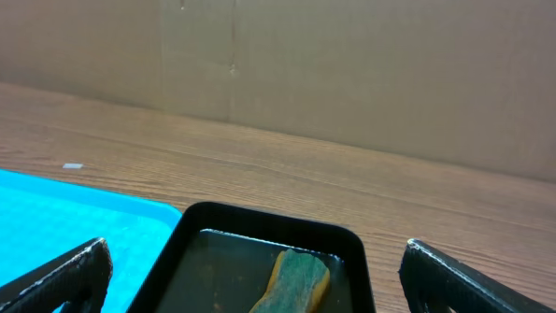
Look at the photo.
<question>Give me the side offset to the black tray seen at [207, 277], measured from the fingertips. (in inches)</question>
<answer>left: 1.8 in</answer>
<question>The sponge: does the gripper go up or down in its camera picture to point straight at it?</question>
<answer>down</answer>
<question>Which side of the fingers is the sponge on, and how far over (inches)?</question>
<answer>right: 1.6 in</answer>
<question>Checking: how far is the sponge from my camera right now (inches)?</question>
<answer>10.7 in</answer>
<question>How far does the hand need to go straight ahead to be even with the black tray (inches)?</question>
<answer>5.6 in</answer>
